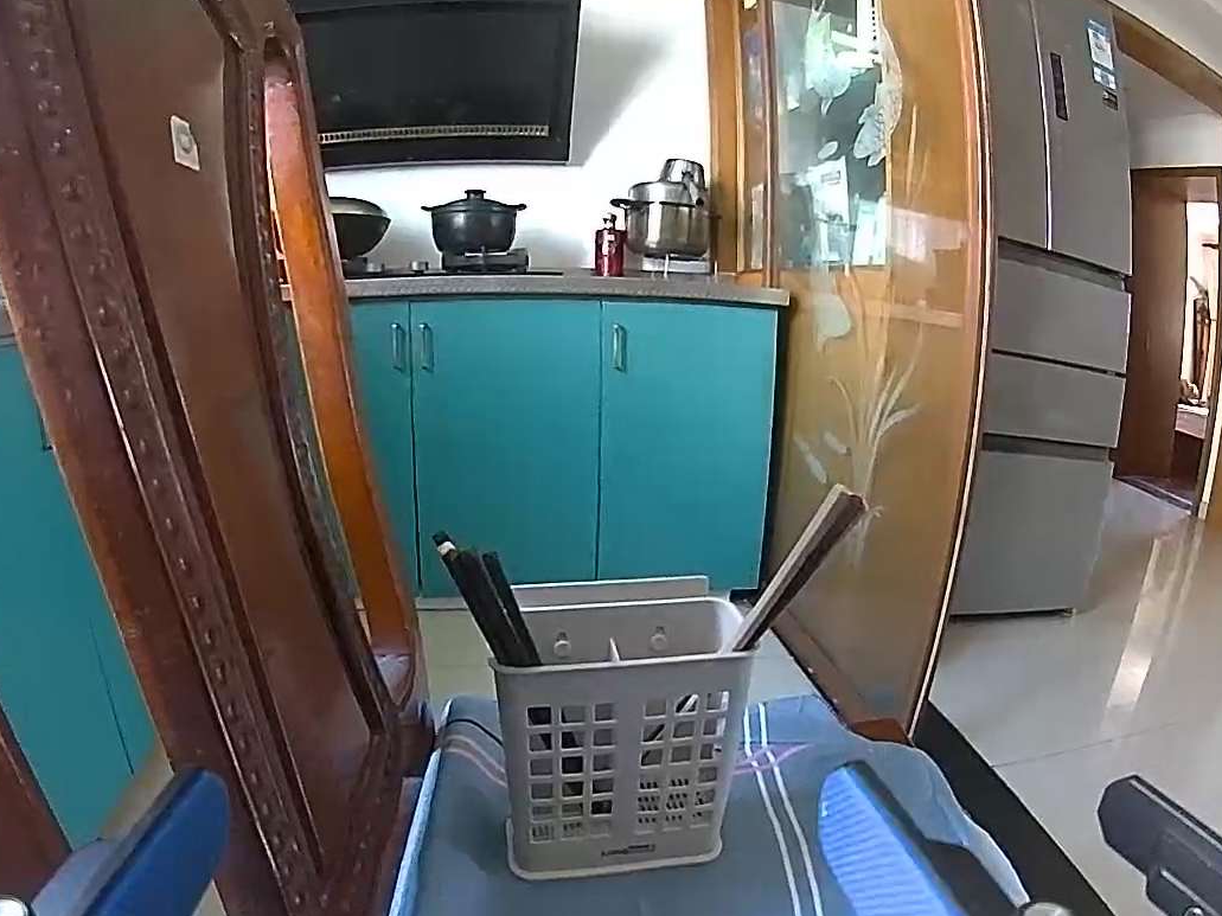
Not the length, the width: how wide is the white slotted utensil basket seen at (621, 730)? Probably around 13.0 cm.
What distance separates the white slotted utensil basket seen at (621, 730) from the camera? Approximately 37.8 cm.
